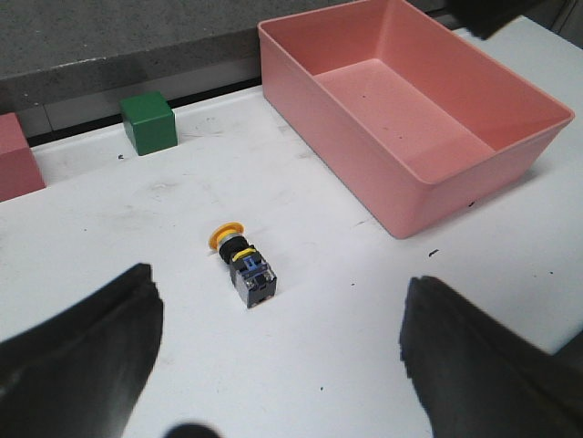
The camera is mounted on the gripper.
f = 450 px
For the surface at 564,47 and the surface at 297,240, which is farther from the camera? the surface at 564,47
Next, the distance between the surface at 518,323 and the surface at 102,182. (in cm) 45.2 cm
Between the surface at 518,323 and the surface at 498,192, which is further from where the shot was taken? the surface at 498,192
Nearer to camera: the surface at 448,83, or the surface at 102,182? the surface at 102,182
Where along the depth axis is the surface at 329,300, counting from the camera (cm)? 42.6 cm
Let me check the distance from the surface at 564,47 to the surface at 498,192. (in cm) 45.2 cm
